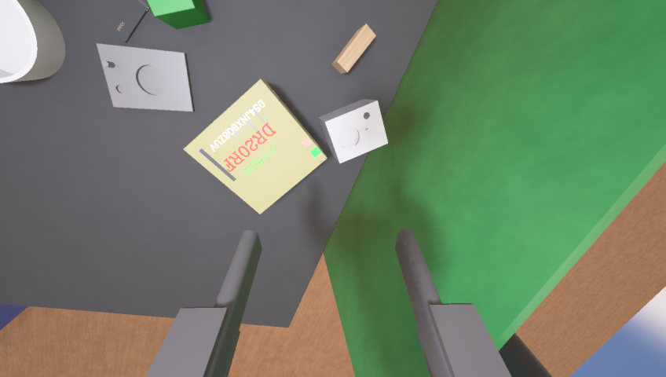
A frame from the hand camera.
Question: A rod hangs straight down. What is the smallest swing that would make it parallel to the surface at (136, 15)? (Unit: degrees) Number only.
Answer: 89

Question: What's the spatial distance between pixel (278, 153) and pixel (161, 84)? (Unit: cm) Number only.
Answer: 19.8

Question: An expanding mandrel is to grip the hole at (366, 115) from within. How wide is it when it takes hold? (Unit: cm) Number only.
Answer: 1.0

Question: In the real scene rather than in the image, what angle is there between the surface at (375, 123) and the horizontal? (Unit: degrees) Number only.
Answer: 0

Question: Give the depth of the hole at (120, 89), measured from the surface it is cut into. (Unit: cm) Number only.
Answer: 0.4

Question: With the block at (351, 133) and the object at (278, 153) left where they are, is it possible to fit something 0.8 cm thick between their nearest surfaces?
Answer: yes

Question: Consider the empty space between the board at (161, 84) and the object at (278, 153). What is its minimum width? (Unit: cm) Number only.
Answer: 3.3

